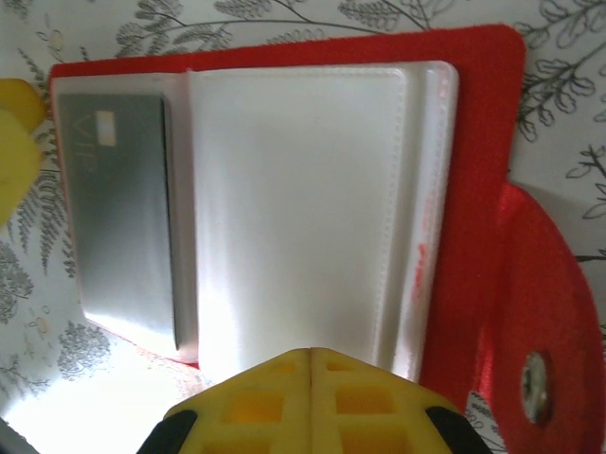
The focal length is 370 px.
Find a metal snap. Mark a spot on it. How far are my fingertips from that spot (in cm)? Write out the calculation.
Where the fingertips would meet: pixel (310, 367), depth ≈ 9.3 cm
Metal snap: pixel (535, 397), depth ≈ 6.2 cm
Ahead = object depth - fingertip depth = 6.2 - 9.3 = -3.1 cm
Right of the fingertips ≈ 3.8 cm
Down from the fingertips ≈ -0.7 cm
Straight-line distance = sqrt(ahead^2 + right^2 + down^2) = sqrt((-3.1)^2 + 3.8^2 + (-0.7)^2) = 5.0 cm
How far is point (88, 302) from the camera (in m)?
0.147
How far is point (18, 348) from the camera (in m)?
0.218
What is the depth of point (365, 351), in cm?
9.3
